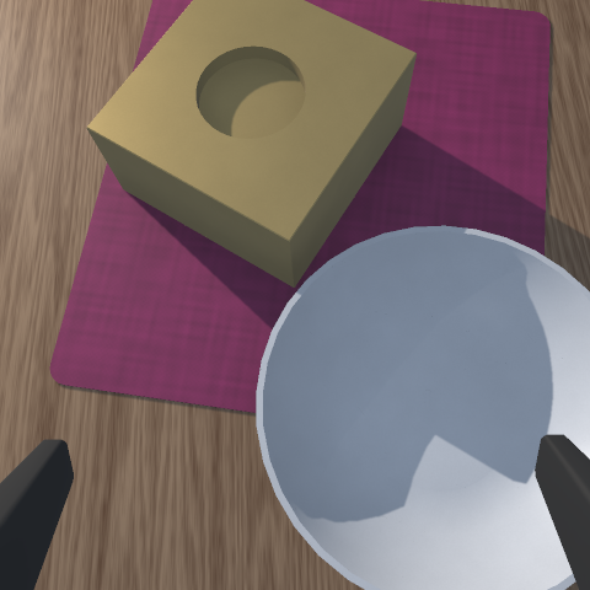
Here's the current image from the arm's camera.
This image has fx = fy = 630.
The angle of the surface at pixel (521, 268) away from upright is 35 deg.
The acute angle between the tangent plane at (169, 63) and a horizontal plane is 0 deg.
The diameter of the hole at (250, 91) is 2 inches.
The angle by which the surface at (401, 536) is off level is 36 deg.
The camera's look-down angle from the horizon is 71 deg.
